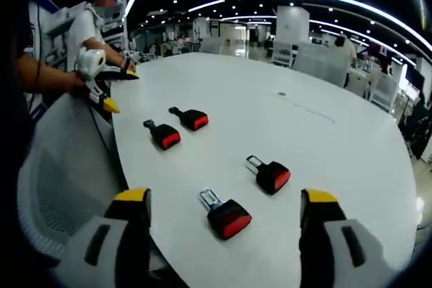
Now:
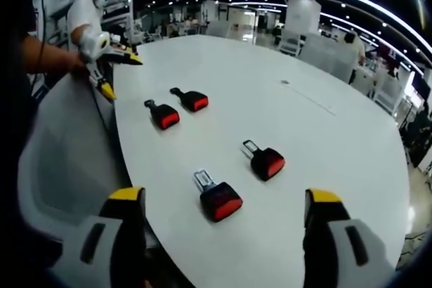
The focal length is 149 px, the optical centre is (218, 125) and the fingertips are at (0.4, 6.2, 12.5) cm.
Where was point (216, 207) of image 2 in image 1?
[224, 225]
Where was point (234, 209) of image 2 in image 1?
[243, 226]
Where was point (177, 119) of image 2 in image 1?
[178, 139]
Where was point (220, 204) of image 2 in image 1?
[228, 222]
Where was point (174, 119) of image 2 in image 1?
[175, 138]
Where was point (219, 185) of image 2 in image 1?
[226, 203]
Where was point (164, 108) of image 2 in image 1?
[164, 128]
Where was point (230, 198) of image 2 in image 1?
[238, 215]
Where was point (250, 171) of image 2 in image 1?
[256, 186]
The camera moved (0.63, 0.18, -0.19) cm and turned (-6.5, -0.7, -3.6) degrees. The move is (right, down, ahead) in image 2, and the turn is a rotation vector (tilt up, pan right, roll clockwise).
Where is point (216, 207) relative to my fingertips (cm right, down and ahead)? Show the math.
Match in image 1: (224, 225)
Lens distortion: too large to triangulate
Depth by eye: about 17.6 cm
Right of the camera: about -0.2 cm
Down from the camera: about 10.9 cm
Offset = (right, down, depth) - fingertips = (-0.2, 10.9, 17.6) - (0.4, 6.2, 12.5) = (-0.6, 4.7, 5.1) cm
Between the fingers? no
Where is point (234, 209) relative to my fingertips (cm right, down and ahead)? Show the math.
Match in image 1: (243, 226)
Lens distortion: too large to triangulate
Depth by eye: about 18.6 cm
Right of the camera: about 2.4 cm
Down from the camera: about 11.9 cm
Offset = (right, down, depth) - fingertips = (2.4, 11.9, 18.6) - (0.4, 6.2, 12.5) = (2.0, 5.7, 6.1) cm
Between the fingers? no
